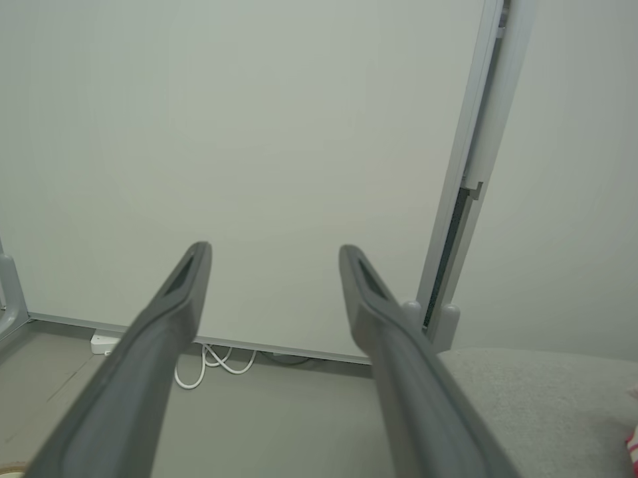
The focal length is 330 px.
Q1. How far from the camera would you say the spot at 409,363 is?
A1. ~7.1 centimetres.

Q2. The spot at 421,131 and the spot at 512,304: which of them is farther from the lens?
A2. The spot at 512,304.

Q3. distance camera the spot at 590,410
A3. ~32.6 centimetres.

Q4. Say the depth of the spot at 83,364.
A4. ~71.4 centimetres.

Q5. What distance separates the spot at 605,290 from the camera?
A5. ~69.0 centimetres.

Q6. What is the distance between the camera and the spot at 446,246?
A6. ~67.7 centimetres.

